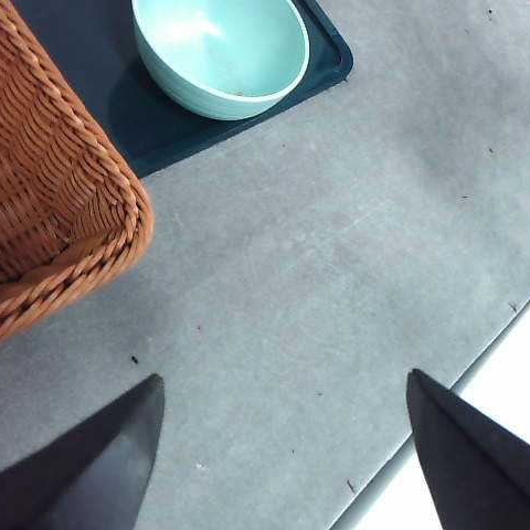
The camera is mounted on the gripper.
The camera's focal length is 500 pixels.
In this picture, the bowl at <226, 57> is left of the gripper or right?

Left

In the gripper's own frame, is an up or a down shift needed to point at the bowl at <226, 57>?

Up

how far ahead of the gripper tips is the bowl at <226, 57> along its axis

32.0 centimetres

